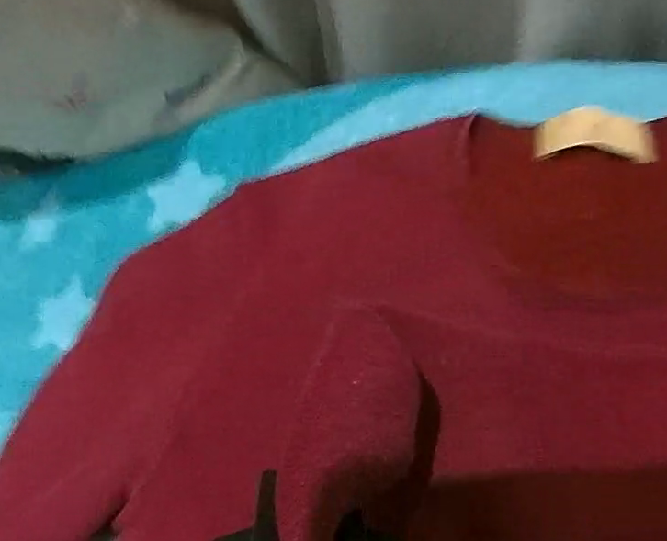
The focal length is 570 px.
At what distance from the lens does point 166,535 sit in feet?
0.617

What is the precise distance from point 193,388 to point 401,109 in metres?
0.167

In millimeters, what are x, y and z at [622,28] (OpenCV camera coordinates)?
(153, -132, 253)

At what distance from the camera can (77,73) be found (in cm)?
28.2

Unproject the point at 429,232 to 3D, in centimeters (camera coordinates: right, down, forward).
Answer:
(3.6, -1.4, 21.0)

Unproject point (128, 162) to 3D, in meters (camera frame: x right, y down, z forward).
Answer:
(-0.140, -0.077, 0.368)

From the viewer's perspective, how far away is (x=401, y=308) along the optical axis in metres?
0.196

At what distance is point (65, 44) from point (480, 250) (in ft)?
0.761

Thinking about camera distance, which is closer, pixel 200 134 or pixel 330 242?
pixel 330 242

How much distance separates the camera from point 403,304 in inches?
7.75

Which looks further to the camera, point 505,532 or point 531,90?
point 531,90

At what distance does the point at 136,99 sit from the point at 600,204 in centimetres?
26.7

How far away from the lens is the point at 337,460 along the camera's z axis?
0.352 feet

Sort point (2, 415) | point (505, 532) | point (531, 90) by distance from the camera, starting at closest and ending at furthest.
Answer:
point (505, 532) → point (531, 90) → point (2, 415)

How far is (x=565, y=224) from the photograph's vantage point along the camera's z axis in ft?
0.616

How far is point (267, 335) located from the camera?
214mm

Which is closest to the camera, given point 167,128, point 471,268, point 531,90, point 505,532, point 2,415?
point 505,532

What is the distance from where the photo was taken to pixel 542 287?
0.592 feet

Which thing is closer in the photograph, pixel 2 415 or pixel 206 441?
pixel 206 441

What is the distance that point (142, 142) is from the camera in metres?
0.367

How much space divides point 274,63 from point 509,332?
0.259 m

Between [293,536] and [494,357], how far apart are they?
0.334ft

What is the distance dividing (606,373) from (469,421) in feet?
0.148
